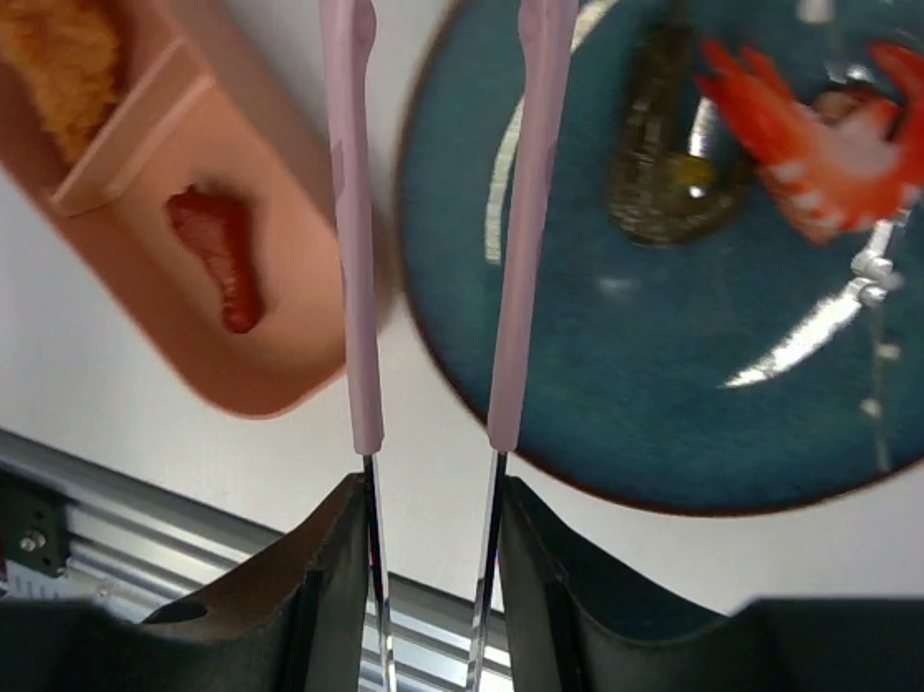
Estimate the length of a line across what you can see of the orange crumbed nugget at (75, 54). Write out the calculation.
Real size ≈ 3.9 cm
Edge pixels: (25, 84), (115, 31)
Size in the image = √((115 − 25)² + (84 − 31)²) = 104 px
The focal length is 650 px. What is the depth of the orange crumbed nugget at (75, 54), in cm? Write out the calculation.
Depth = focal length × real size / size in the image = 650 × 3.9 / 104 = 24.4 cm
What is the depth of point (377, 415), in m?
0.141
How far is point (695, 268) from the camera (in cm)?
23.1
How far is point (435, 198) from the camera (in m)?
0.229
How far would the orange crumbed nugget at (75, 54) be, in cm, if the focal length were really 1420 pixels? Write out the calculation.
Depth = focal length × real size / size in the image = 1420 × 3.9 / 104 = 53.2 cm
